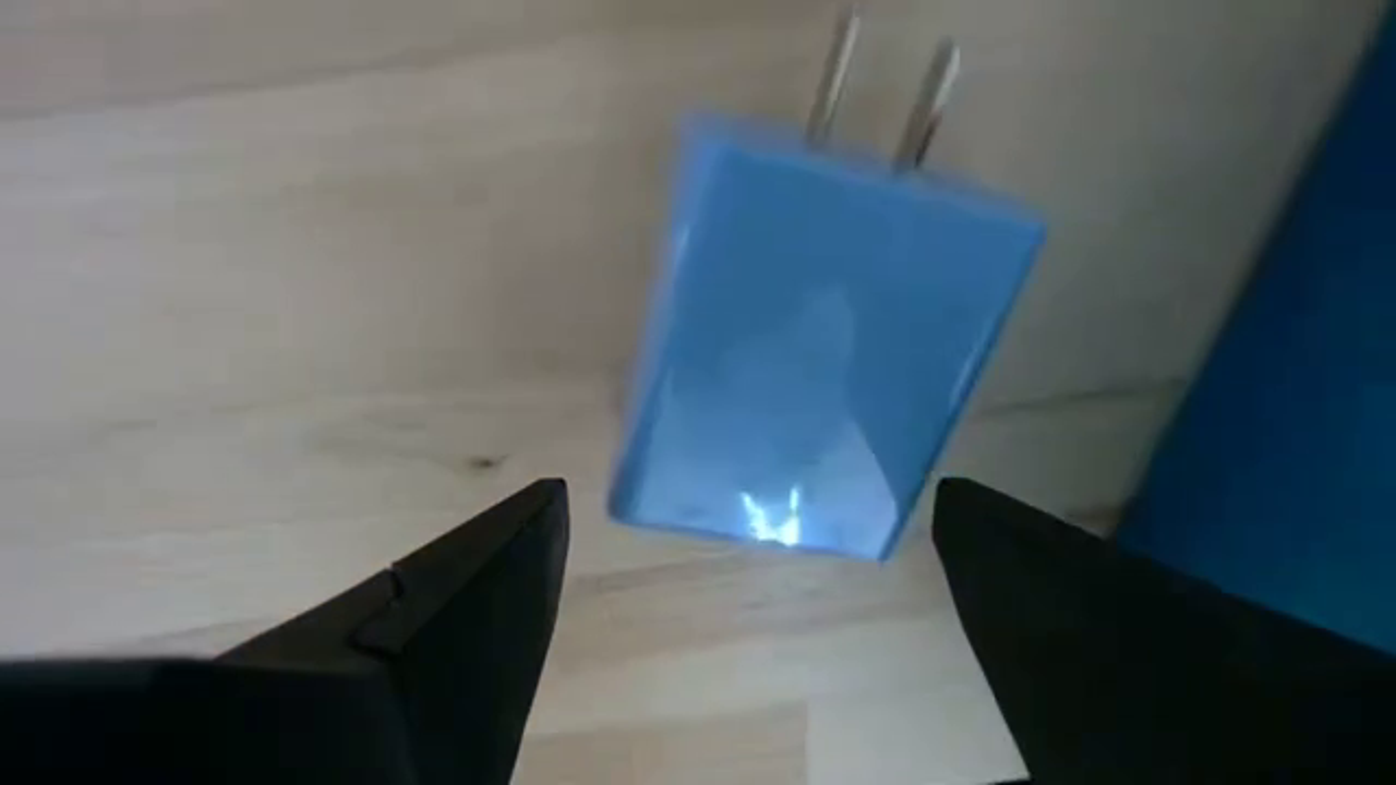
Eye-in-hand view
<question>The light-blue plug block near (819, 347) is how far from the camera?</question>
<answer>It's about 8.8 centimeters away.</answer>
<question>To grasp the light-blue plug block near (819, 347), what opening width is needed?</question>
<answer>Best guess: 4.2 centimeters.</answer>
